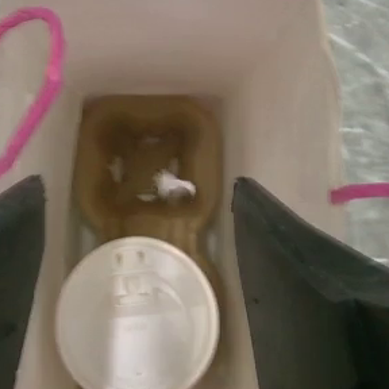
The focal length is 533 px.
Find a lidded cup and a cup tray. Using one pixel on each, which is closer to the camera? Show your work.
Lidded cup: pixel (138, 321), depth ~ 28.4 cm
Cup tray: pixel (145, 156), depth ~ 42.8 cm
Compare the depths: 28.4 < 42.8
Closer to the camera: lidded cup
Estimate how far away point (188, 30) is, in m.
0.231
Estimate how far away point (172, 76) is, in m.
0.336
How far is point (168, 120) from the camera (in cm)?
41.5
